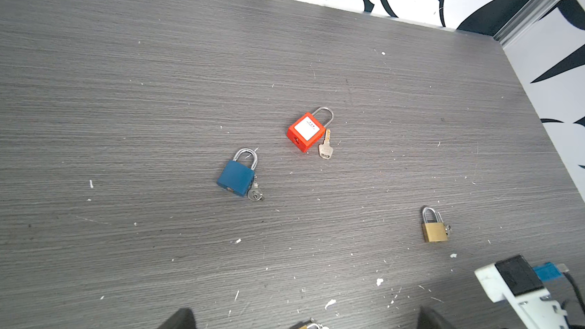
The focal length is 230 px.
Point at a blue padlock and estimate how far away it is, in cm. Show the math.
Pixel: (237, 176)
Edges: (227, 163), (254, 177)
Size in the image = √((254 - 227)² + (177 - 163)²) = 30 px
Actual size ≈ 3.8 cm
Depth = focal length · actual size / size in the image = 230 · 3.8 / 30 = 29.1 cm
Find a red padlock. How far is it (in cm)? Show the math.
Pixel: (307, 130)
Edges: (302, 116), (321, 136)
Size in the image = √((321 - 302)² + (136 - 116)²) = 28 px
Actual size ≈ 4.1 cm
Depth = focal length · actual size / size in the image = 230 · 4.1 / 28 = 33.7 cm
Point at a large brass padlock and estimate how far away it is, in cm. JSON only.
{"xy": [435, 231], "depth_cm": 35.6}
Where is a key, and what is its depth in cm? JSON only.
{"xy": [326, 150], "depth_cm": 36.7}
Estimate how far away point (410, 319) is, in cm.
30.9
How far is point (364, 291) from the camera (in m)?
0.31
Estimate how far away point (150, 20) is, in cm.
37.2
